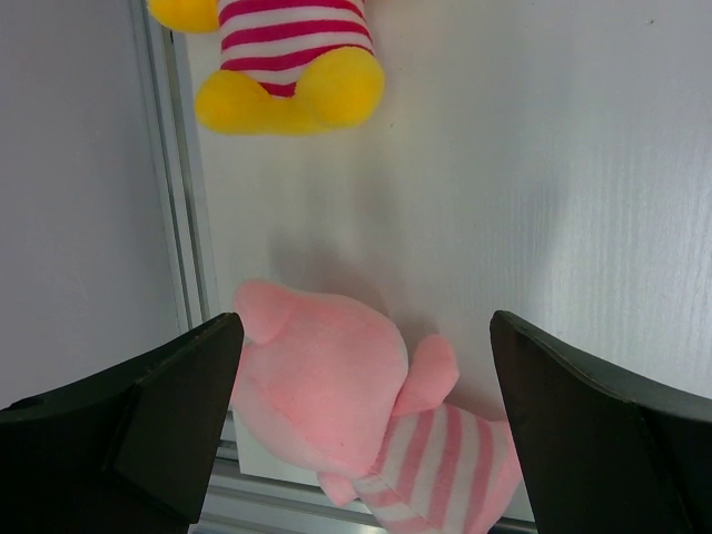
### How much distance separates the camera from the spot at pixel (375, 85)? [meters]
0.193 m

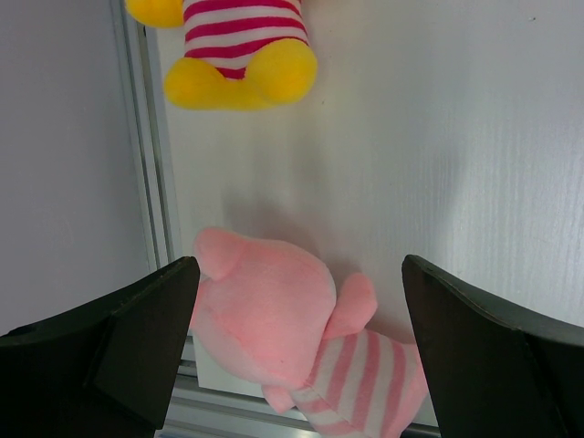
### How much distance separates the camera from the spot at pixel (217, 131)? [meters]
0.289 m

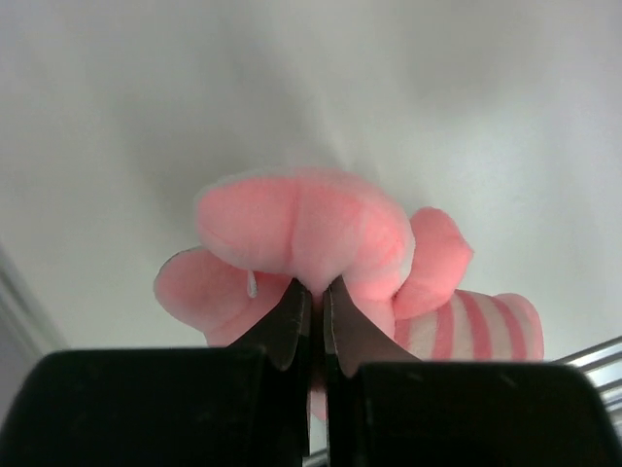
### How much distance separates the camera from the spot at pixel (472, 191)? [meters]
0.305 m

